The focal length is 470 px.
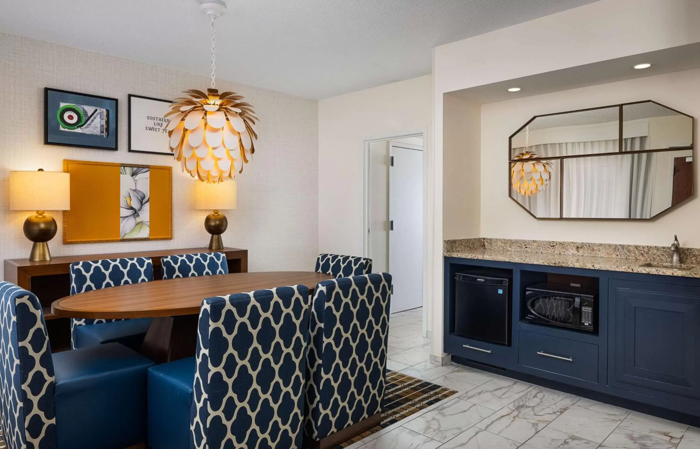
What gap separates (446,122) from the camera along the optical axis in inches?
148

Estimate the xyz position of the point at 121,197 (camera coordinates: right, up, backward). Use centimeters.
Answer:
(-198, 23, -404)

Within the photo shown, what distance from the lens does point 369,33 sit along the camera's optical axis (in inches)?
136

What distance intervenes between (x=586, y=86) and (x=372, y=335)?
255 centimetres

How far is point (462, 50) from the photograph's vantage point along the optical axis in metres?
3.62

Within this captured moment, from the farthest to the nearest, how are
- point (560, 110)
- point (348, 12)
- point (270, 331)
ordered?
point (560, 110) > point (348, 12) > point (270, 331)

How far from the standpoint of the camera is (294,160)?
534 centimetres

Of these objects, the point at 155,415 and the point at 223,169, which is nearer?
the point at 155,415

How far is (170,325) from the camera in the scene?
255cm

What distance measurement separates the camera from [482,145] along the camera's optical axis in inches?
165

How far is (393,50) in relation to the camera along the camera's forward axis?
12.6ft

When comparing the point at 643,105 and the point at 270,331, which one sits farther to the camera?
the point at 643,105

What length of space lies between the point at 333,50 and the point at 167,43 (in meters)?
1.31

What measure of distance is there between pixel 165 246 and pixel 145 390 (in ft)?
7.35

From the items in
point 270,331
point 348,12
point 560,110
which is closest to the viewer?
point 270,331

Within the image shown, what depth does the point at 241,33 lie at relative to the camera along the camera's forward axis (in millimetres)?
3461

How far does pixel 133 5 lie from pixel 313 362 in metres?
2.50

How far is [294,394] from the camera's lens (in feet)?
7.06

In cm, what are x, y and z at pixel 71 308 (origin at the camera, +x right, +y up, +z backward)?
(-133, -40, -221)

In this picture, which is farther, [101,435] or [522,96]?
[522,96]

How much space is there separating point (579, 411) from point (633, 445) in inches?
17.8

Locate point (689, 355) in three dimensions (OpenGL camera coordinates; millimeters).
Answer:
(1954, -753, -2678)

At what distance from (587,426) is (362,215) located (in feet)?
9.86
